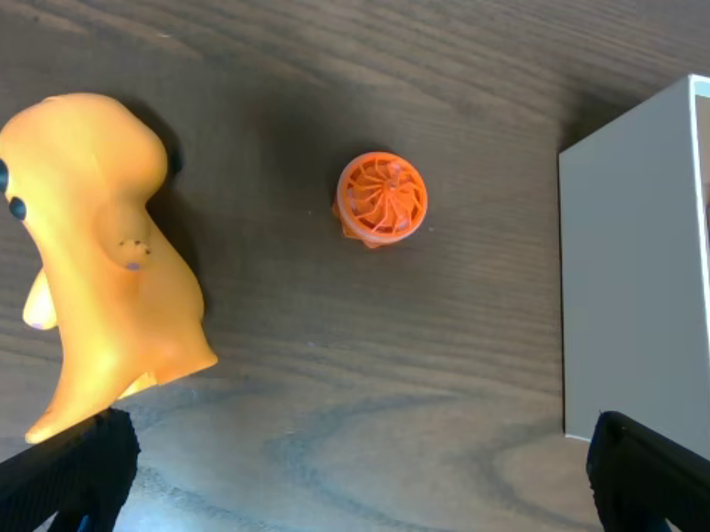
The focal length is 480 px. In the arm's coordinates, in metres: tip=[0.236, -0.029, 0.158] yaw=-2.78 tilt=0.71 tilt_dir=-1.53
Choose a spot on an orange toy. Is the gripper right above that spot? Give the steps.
Orange toy: at (77, 169)
Spot straight below the gripper: (270, 394)
Offset right in the image ≈ -0.089 m
Offset up in the image ≈ 0.092 m
Image right, in the arm's axes = (cos(yaw), sin(yaw)) = (cos(-2.78), sin(-2.78)) = (-0.935, -0.354)
Image up, in the arm's axes = (-sin(yaw), cos(yaw)) = (0.354, -0.935)
Move = offset right × image right + offset up × image up = -0.089 × (-0.935, -0.354) + 0.092 × (0.354, -0.935) = (0.116, -0.055) m
Target = tip + move = (0.236, -0.029) + (0.116, -0.055) = (0.352, -0.084) m
Length of the move = √(0.116² + (-0.055)²) = 0.128 m
Lined up (within 0.02 m)? 0.128 ≥ 0.02, so no
